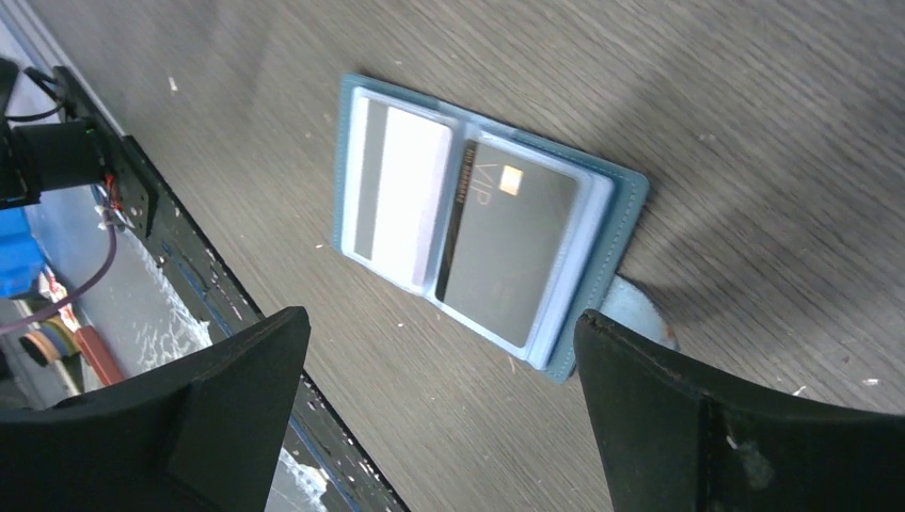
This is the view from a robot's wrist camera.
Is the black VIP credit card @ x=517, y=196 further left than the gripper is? No.
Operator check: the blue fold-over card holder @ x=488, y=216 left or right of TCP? right
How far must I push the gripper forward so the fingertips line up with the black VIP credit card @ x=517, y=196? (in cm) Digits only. 6.1
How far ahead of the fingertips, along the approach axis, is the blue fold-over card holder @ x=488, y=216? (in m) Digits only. 0.063
